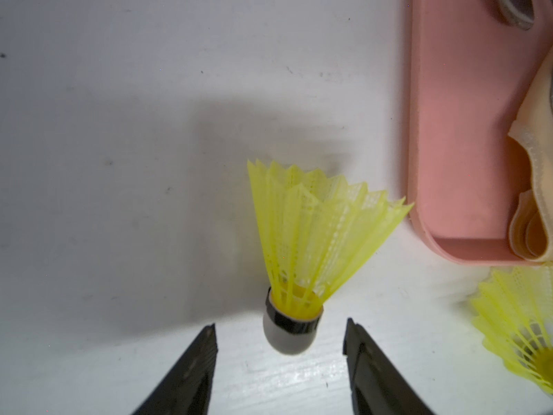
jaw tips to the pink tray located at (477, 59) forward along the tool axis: 9 centimeters
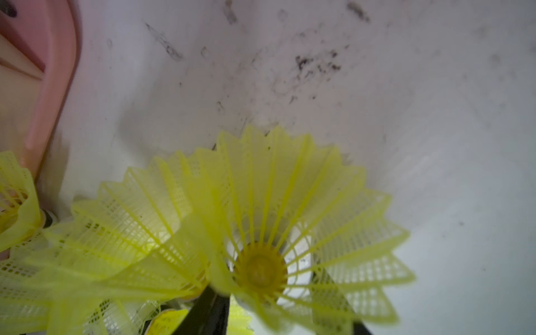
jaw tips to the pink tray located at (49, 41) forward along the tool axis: 4 centimeters
